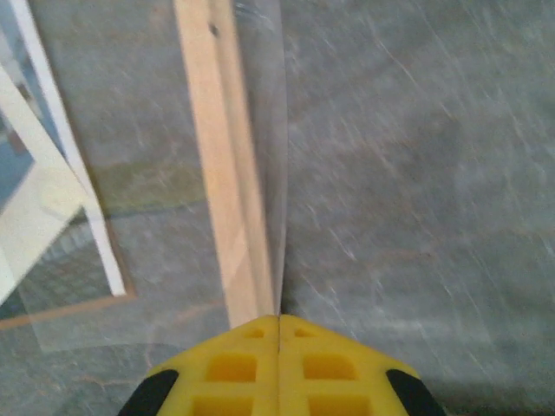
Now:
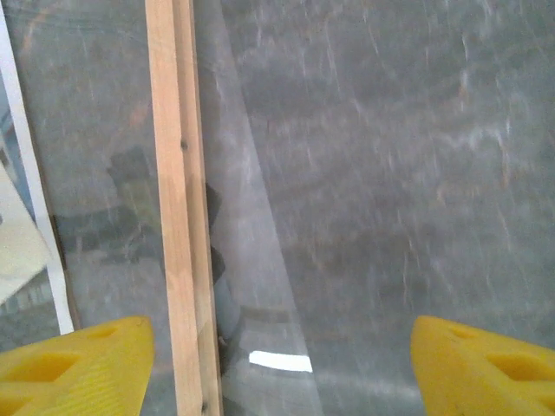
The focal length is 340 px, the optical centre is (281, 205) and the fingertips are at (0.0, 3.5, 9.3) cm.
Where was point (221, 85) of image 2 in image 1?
out of view
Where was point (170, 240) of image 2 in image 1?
[209, 154]
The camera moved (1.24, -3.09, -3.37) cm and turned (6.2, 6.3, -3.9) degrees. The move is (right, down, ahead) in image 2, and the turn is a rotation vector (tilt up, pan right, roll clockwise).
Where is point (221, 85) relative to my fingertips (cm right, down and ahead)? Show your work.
Match in image 1: out of view, so can't triangulate
Estimated depth: about 20.7 cm
Right of the camera = (x - centre x) * depth / focal length = (221 - 281) * 20.7 / 340 = -3.7 cm
Down from the camera = (y - centre y) * depth / focal length = (85 - 205) * 20.7 / 340 = -7.3 cm
From the fingertips = (right, down, depth) - fingertips = (-3.7, -7.3, 20.7) - (0.0, 3.5, 9.3) = (-3.7, -10.8, 11.4) cm
If I closed now, would that point be between the fingertips? no
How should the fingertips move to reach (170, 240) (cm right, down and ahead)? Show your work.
Match in image 1: (209, 154)
Lens distortion: small
Without the rotation = (209, 154) rotated by (-6.2, -6.3, 3.9) degrees = (172, 184)
Disparity in y = 184 - 240 = -56 px
Pixels from centre = 184 - 205 = -21 px
Depth = (focal length * move down - pixels from centre * move ahead) / disparity = (340 * (-3.09) - (-21) * (-3.37)) / (-56) = (-1050.6 - 70.77) / (-56) = -1121.37 / (-56) = 20.0 cm
Right of the camera = (x - centre x) * depth / focal length = (170 - 281) * 20.0 / 340 = -6.5 cm
Down from the camera = (y - centre y) * depth / focal length = (240 - 205) * 20.0 / 340 = 2.1 cm
From the fingertips = (right, down, depth) - fingertips = (-6.5, 2.1, 20.0) - (0.0, 3.5, 9.3) = (-6.5, -1.4, 10.7) cm
If I closed now, would that point be between the fingertips? no
